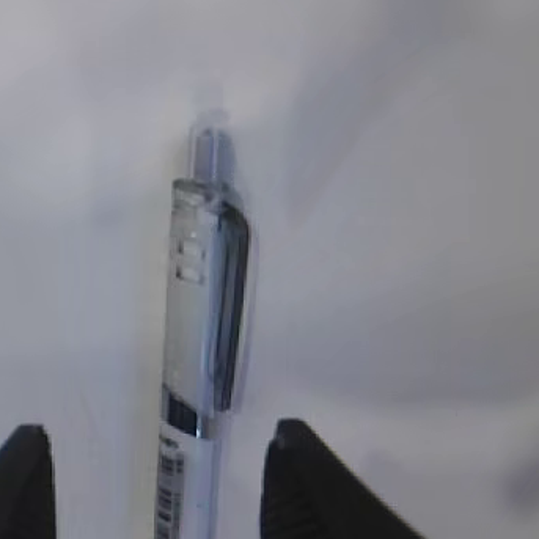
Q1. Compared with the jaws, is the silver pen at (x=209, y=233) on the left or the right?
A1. Right

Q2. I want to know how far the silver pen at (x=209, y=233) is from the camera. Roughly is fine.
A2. Approx. 15 cm

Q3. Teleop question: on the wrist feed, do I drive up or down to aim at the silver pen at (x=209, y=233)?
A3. Up

